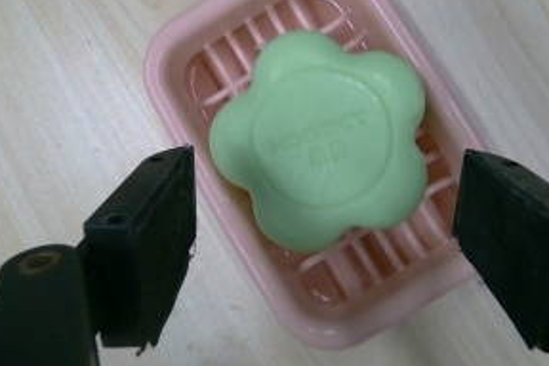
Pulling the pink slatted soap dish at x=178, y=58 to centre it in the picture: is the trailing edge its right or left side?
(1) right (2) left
(2) left
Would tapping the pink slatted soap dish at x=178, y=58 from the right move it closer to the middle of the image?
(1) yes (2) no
(2) no
